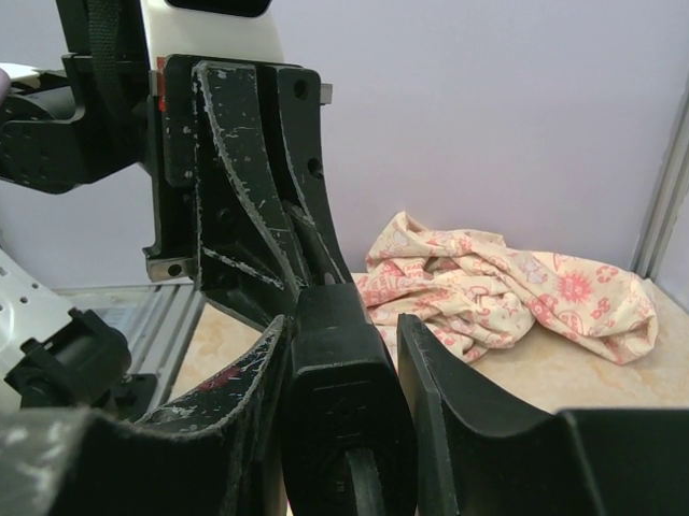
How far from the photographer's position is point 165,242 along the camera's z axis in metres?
0.210

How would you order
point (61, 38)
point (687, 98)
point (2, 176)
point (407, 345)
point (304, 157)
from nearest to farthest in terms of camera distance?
1. point (407, 345)
2. point (304, 157)
3. point (2, 176)
4. point (61, 38)
5. point (687, 98)

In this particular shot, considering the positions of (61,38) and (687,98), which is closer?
(61,38)

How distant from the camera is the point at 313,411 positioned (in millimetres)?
92

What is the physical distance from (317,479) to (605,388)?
0.544m

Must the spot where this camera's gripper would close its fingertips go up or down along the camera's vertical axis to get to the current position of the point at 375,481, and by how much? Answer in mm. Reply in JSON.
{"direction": "down", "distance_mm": 22}

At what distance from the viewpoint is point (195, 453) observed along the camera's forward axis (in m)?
0.051

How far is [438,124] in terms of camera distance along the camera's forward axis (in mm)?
648

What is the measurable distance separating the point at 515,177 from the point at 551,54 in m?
0.174

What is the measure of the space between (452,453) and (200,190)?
0.509 feet

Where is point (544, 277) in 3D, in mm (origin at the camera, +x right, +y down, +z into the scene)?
(272, 27, 619)

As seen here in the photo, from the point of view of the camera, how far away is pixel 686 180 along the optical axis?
668mm

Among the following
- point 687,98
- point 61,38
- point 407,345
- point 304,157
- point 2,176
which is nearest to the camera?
point 407,345

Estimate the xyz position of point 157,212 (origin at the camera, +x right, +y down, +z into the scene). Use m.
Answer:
(-0.081, -0.020, 0.207)

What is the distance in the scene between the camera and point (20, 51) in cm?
58.9

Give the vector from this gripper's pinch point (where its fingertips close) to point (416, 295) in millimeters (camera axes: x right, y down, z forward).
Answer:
(91, 28, 463)

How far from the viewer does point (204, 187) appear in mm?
193

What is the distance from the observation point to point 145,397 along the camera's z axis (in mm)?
542

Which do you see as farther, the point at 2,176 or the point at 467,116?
the point at 467,116

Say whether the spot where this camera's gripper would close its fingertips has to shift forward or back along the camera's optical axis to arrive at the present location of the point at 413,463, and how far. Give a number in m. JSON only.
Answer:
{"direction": "back", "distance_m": 0.054}

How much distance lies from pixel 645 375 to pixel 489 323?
0.199 m

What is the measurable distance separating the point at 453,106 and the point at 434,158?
0.250 feet

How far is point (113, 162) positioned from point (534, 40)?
0.550m

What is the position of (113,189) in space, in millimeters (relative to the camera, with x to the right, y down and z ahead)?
(-330, -98, 683)

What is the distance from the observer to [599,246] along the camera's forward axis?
29.63 inches

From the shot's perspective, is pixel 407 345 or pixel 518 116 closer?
pixel 407 345

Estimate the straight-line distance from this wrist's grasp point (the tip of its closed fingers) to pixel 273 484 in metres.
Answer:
0.061
